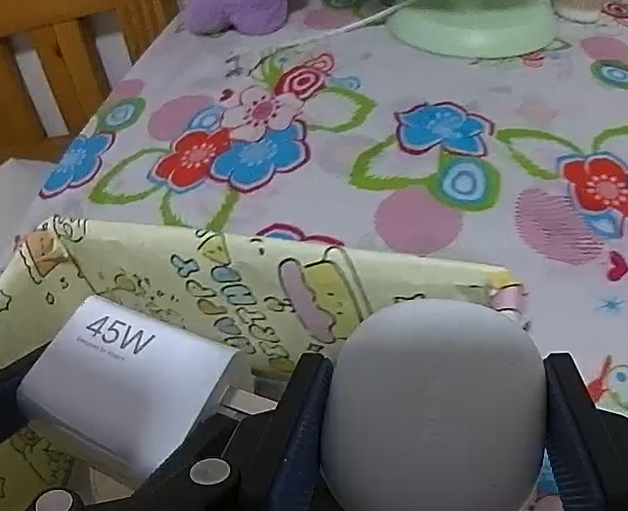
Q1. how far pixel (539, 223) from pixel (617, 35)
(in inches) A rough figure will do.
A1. About 12 in.

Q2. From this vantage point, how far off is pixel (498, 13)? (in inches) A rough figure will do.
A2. About 18 in.

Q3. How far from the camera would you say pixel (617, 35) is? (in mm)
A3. About 451 mm.

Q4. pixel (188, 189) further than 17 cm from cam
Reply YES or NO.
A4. YES.

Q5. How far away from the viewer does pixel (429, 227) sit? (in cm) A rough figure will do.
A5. About 31 cm.

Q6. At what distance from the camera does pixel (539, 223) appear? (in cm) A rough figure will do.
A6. About 30 cm.

